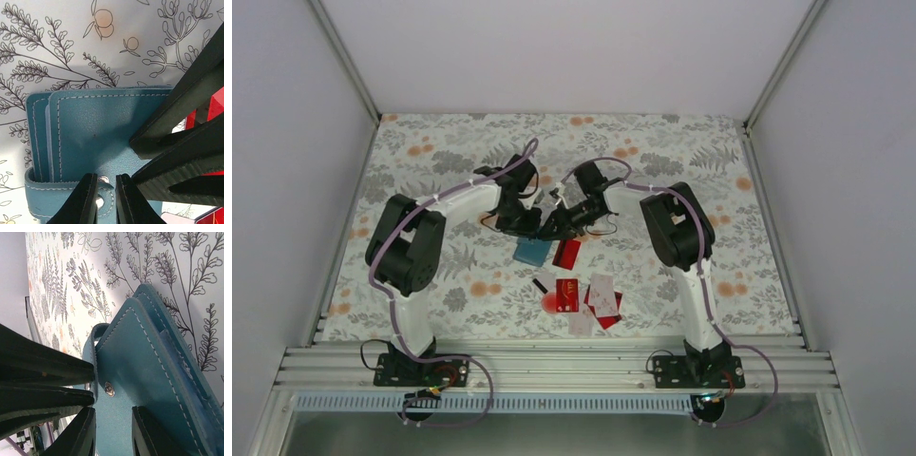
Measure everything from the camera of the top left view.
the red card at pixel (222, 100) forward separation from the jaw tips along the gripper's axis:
6 cm
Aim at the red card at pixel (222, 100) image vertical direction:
Up
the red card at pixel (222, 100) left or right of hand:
Right
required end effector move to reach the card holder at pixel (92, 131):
Left by 1 cm / up by 2 cm / forward by 1 cm
